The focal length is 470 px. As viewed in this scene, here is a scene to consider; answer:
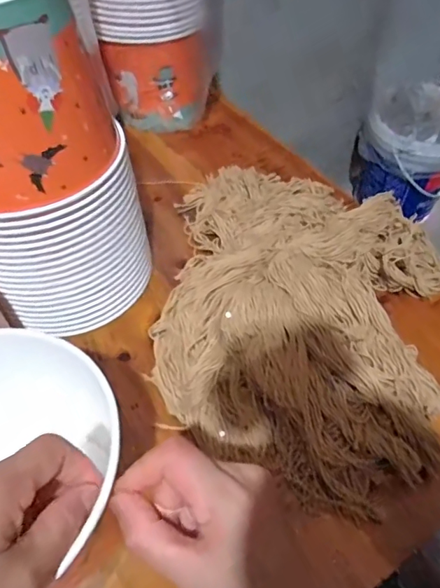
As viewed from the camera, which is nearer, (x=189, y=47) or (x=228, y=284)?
(x=228, y=284)

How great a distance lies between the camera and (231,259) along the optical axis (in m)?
0.468

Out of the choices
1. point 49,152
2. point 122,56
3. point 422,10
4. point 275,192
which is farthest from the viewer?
point 422,10

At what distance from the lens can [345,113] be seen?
1.476 metres

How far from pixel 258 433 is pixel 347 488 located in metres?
0.080

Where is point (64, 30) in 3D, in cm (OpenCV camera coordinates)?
(-10.2, -17.3, 30.9)

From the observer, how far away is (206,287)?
46.0 cm

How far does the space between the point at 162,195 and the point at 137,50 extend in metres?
0.199

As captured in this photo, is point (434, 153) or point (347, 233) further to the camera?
point (434, 153)

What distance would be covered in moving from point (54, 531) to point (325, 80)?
5.059 ft

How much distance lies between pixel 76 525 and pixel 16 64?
0.263 metres

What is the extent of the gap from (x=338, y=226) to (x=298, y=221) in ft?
0.143

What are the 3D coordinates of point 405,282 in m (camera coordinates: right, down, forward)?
(0.191, -0.012, 0.464)

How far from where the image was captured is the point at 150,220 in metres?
0.575

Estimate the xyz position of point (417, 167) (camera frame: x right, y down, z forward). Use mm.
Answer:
(565, -361, 1260)

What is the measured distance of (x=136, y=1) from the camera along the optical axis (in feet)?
1.814

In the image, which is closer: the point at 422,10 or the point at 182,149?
the point at 182,149

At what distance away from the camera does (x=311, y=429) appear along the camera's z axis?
1.185 ft

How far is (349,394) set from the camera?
36.4cm

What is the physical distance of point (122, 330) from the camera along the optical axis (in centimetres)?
48.0

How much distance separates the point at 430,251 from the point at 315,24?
1.173 metres

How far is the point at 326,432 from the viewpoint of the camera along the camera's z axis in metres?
0.357

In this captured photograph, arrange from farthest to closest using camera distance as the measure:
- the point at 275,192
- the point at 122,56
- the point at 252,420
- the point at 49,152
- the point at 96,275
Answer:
the point at 122,56
the point at 275,192
the point at 96,275
the point at 252,420
the point at 49,152
